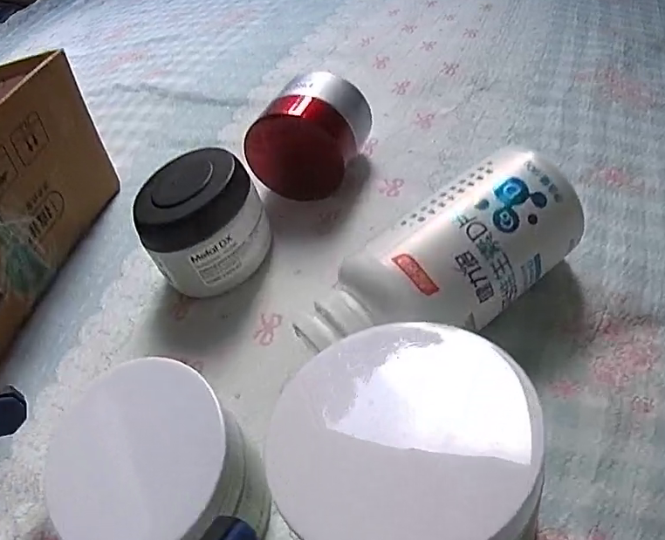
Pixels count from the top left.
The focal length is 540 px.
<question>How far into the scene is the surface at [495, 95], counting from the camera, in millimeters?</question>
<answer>302 mm.</answer>
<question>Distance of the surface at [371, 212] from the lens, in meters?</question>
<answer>0.249 m.</answer>
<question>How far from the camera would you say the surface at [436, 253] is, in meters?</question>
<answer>0.167 m.</answer>
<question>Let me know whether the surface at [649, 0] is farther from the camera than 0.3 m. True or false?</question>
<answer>True.</answer>
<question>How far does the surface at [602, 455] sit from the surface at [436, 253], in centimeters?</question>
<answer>8.5 cm.</answer>
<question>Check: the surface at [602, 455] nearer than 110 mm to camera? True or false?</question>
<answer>False.</answer>
